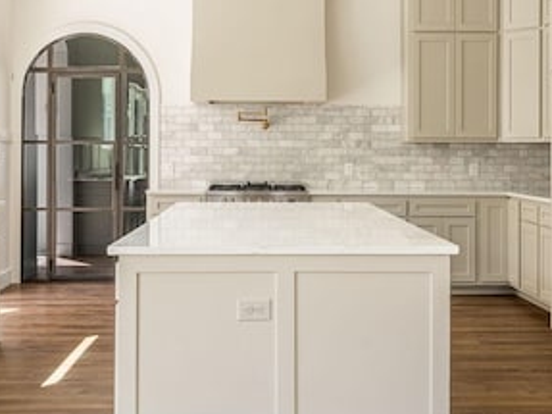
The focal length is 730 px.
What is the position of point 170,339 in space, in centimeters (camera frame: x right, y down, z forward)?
(-38, 47, 266)

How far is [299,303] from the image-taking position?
2658mm

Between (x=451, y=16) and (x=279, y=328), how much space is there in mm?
4462

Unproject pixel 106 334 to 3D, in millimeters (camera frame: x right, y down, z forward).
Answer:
(-1128, 833, 4973)

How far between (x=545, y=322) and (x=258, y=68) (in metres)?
3.06

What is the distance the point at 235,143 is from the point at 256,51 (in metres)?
0.92

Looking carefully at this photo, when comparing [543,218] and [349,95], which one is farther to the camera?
[349,95]

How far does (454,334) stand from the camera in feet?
16.7

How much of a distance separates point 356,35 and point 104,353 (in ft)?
12.1

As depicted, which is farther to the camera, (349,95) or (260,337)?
(349,95)

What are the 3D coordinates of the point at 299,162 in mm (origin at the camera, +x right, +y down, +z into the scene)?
(215, -418, 6699)

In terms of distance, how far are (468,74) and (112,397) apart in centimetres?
417

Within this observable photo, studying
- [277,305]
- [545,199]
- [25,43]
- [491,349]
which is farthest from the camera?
[25,43]

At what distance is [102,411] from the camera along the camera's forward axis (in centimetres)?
360

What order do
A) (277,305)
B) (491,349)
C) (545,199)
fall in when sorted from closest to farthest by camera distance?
1. (277,305)
2. (491,349)
3. (545,199)

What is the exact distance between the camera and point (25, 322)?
17.4 ft

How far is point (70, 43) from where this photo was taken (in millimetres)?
6778

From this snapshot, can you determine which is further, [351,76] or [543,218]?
[351,76]

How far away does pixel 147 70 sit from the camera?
6625mm

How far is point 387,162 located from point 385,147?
0.47ft

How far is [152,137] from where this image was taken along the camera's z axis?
6679 millimetres

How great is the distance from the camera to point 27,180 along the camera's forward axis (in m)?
6.83

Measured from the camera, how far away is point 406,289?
265 cm
